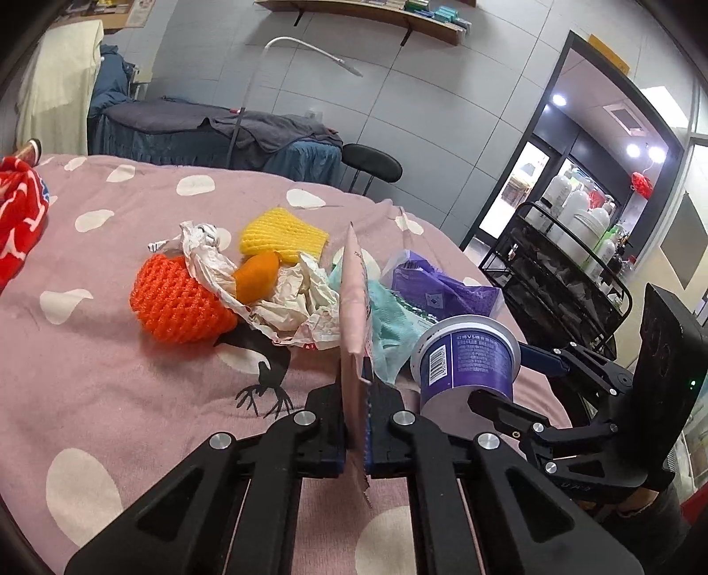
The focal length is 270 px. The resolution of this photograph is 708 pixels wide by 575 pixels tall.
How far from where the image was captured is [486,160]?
1.09 metres

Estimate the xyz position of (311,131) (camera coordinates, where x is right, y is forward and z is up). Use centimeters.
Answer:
(-18.0, 95.2, 67.8)

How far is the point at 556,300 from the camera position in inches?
25.60

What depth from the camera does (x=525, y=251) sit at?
707 mm

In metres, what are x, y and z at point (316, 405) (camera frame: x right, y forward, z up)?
(-0.013, 0.085, -0.036)

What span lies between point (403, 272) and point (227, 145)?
797 mm

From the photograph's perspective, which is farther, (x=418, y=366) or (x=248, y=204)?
(x=248, y=204)

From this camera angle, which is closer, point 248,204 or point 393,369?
point 393,369

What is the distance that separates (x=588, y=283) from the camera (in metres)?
0.56

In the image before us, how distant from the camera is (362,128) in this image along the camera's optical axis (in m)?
1.22

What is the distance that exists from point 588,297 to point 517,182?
12.576 feet

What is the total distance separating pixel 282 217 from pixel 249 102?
5.323ft

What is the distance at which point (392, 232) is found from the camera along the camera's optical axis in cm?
42.4

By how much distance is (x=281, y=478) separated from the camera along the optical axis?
2.01 inches

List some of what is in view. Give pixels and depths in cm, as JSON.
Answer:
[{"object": "pink snack pouch", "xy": [352, 310], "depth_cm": 8.3}]

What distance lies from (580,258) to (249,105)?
1.88m

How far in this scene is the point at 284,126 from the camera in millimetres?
827

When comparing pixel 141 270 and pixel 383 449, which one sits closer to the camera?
pixel 383 449
